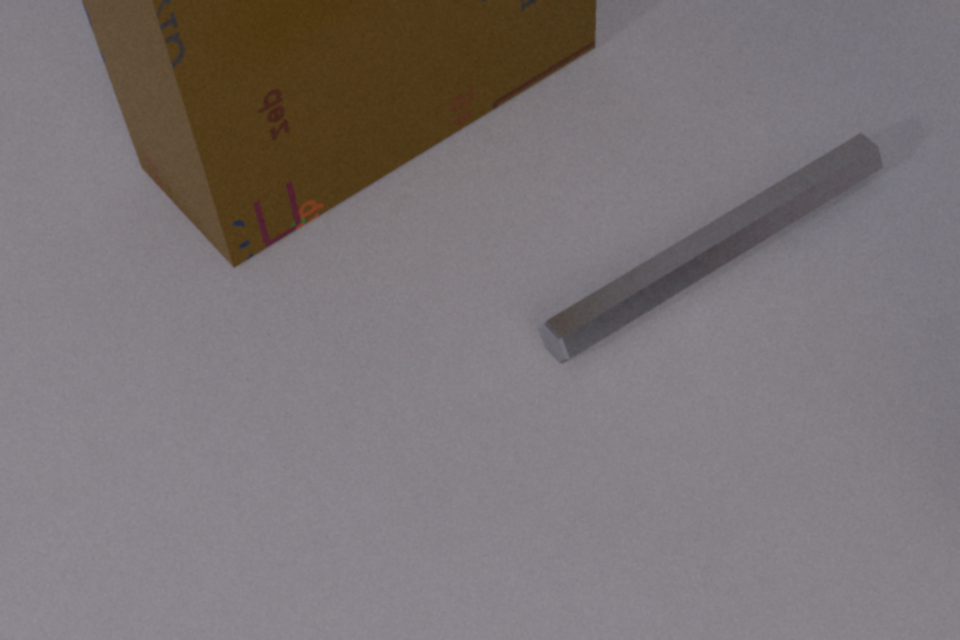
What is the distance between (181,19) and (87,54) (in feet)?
0.322

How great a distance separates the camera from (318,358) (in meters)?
0.255

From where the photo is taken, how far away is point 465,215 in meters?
0.275

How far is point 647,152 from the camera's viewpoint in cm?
28.3

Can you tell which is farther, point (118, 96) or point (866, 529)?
point (118, 96)

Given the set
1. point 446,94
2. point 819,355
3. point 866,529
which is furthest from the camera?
point 446,94

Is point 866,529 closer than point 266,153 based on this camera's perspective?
Yes

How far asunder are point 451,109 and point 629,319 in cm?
6.3

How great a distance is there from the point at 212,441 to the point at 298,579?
0.033 m

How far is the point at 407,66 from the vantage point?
0.264 m

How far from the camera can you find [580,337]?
0.247 metres

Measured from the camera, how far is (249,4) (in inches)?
8.99

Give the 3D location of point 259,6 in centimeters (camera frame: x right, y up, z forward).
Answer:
(-3.7, 5.3, 23.0)

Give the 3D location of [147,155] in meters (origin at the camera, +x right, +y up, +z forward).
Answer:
(-0.067, 0.033, 0.275)

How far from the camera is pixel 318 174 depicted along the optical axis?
0.267 metres

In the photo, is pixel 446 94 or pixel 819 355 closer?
pixel 819 355

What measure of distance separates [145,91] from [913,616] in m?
0.161

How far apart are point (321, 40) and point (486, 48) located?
0.145ft

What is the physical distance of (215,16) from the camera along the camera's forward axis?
0.225 metres

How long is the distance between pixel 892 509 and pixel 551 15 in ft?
0.403

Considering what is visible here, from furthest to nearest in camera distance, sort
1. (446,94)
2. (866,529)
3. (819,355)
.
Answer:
(446,94)
(819,355)
(866,529)

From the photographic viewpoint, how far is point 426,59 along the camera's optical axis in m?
0.267

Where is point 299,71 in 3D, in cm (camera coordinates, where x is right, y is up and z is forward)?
(-3.3, 4.5, 24.6)
